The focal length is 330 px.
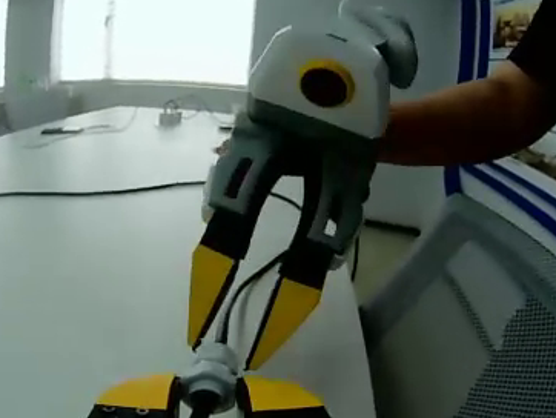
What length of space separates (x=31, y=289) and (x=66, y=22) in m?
2.935

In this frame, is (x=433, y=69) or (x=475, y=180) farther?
(x=433, y=69)

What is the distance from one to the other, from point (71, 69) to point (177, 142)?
85.44 inches

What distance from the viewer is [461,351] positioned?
0.742 feet

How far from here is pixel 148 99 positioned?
2288 millimetres

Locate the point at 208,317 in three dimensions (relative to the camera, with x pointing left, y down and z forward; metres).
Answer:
(0.032, 0.051, 0.144)

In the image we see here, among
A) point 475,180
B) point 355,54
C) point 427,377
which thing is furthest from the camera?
point 475,180

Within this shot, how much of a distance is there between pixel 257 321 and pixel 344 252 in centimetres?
16.9

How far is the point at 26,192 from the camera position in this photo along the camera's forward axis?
47.4 centimetres

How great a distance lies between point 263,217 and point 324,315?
0.779 ft

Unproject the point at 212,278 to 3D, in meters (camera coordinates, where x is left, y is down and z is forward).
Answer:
(0.030, 0.033, 0.149)

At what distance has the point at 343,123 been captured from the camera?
6.47 inches

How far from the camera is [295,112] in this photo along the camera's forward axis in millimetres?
167

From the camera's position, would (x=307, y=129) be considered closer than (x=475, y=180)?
Yes

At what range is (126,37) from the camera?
2.143 metres

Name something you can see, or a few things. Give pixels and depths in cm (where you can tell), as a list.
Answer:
- gland (206, 378): 10.7 cm
- grey mesh chair (509, 366)

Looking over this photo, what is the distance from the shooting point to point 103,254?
0.351 m

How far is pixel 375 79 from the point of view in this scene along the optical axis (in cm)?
14.3
